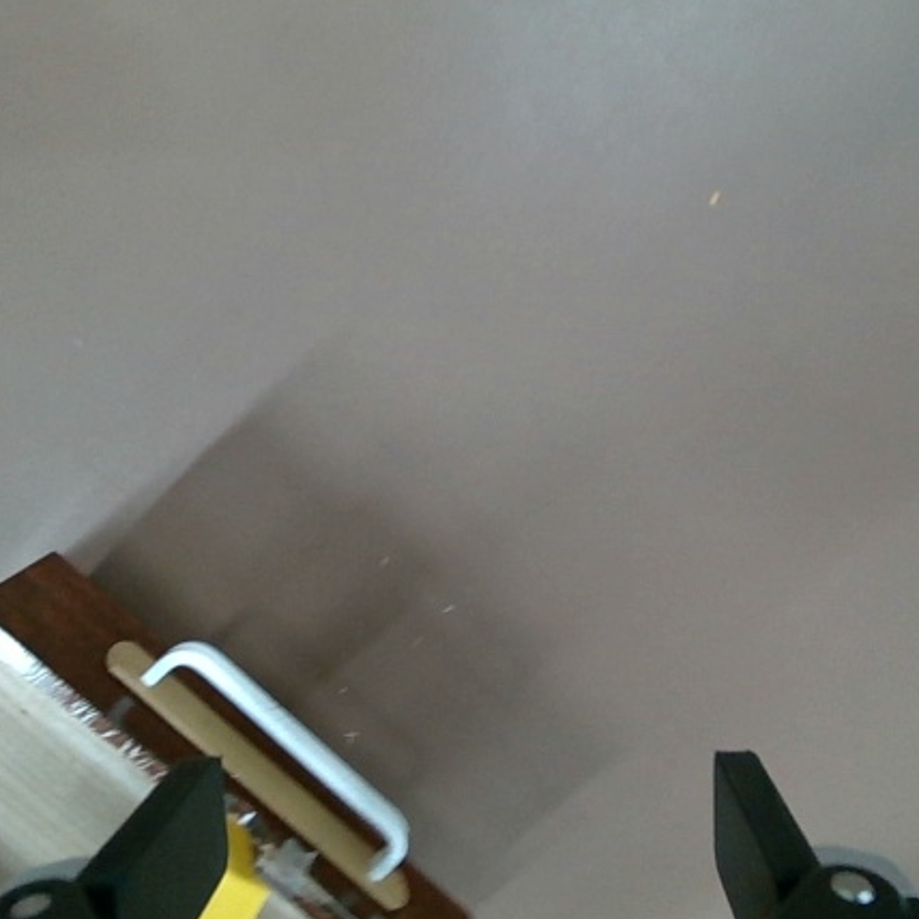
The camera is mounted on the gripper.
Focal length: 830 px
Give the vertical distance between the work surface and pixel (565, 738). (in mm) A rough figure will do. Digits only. 0
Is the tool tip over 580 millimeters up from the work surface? No
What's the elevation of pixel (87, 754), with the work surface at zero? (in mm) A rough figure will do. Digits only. 121
